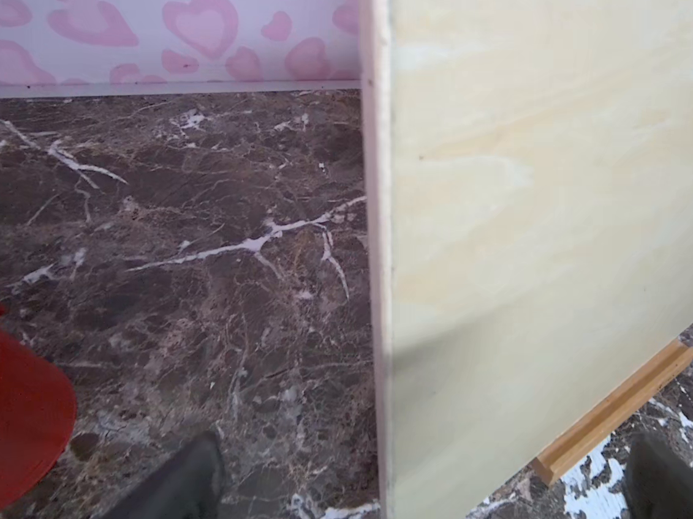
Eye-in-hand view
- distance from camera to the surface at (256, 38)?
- 49.0 cm
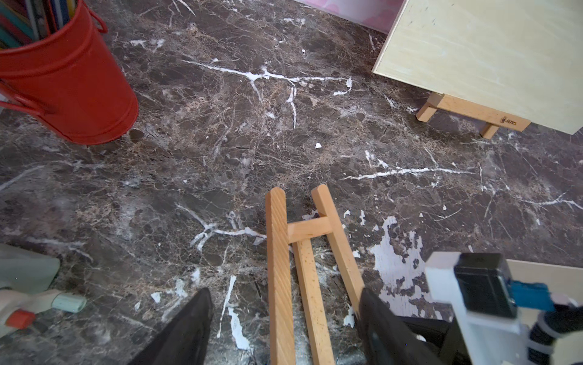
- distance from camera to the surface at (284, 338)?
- 17.3 cm
